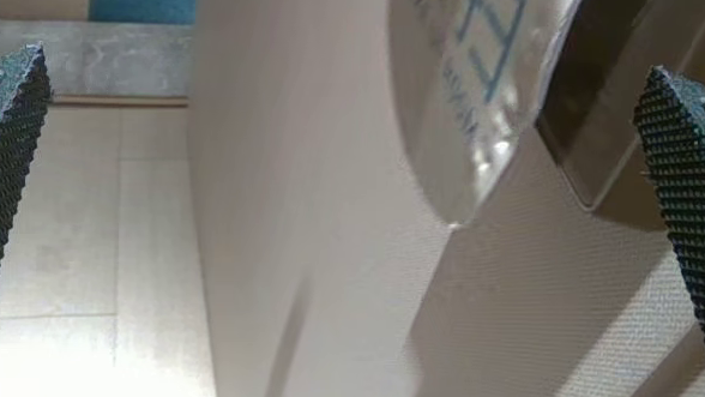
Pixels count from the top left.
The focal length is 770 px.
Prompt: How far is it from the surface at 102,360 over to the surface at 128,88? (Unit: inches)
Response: 20.8

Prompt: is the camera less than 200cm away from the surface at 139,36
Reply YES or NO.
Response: YES

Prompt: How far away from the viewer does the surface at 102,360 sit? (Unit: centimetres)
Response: 105.9

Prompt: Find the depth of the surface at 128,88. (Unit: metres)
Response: 1.371

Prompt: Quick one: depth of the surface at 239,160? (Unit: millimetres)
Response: 797

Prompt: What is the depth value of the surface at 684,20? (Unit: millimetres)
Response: 149

